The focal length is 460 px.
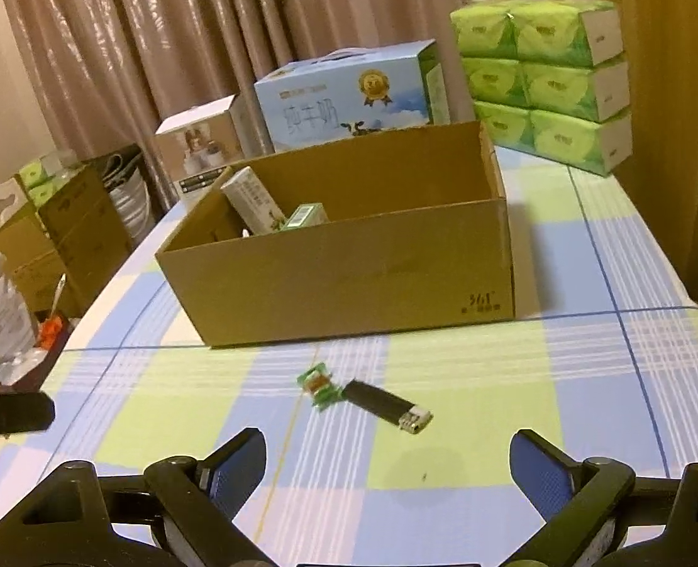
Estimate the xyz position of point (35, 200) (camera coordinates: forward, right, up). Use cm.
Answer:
(137.5, -110.3, 31.4)

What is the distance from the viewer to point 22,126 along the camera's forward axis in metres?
1.702

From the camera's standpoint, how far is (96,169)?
144.3 centimetres

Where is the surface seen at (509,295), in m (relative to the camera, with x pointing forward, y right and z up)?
(0.405, 0.143, -0.009)

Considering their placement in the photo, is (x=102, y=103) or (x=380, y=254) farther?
(x=102, y=103)

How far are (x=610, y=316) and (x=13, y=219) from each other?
1579mm

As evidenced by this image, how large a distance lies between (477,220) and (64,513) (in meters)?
0.347

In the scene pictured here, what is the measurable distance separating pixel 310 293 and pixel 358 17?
125.8cm

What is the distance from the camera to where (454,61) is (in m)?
1.423

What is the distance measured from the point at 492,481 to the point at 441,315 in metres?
0.172

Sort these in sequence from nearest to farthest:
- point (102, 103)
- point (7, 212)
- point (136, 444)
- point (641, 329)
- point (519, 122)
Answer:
1. point (641, 329)
2. point (136, 444)
3. point (519, 122)
4. point (7, 212)
5. point (102, 103)

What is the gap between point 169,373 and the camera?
0.495m

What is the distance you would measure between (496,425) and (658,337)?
0.175m

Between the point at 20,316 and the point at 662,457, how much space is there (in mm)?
1434

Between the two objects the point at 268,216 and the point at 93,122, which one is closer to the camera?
the point at 268,216

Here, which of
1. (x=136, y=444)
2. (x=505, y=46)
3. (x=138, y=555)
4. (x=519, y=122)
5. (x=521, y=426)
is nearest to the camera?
(x=138, y=555)

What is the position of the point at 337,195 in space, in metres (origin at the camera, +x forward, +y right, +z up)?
(0.605, -0.015, 0.114)

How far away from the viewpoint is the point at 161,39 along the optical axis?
145.6 cm

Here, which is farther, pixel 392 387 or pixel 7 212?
pixel 7 212

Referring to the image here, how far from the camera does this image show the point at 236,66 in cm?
147.8

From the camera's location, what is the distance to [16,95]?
162.5 cm

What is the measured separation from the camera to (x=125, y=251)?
1.541 m

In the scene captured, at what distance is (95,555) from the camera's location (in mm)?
53
